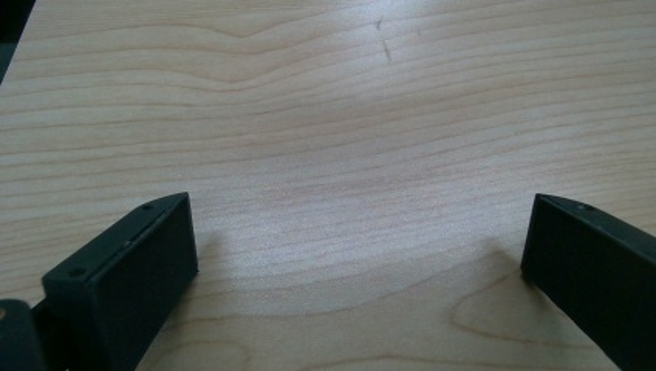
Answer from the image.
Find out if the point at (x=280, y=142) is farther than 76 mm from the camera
Yes

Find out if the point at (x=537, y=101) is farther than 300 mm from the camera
No

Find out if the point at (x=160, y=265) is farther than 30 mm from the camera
Yes

